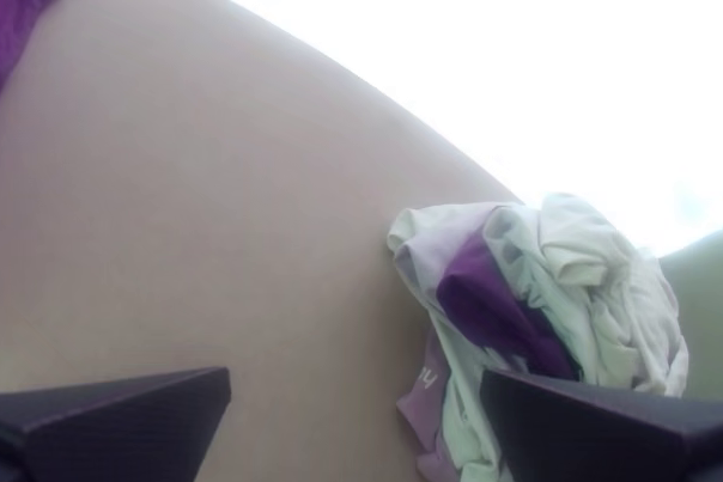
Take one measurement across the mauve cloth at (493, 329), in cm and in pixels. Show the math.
Actual span ~ 5.1 cm
Endpoints: (474, 344), (526, 305)
Span in the image = sqrt((526 - 474)**2 + (344 - 305)**2) = 65 px
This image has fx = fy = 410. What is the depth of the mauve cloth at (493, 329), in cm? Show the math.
Depth = focal length * actual span / span in the image = 410 * 5.1 / 65 = 32.2 cm
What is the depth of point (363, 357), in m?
0.361
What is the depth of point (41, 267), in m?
0.258
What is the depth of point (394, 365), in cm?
37.1
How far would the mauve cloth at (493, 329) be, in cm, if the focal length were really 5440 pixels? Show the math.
Depth = focal length * actual span / span in the image = 5440 * 5.1 / 65 = 426.8 cm
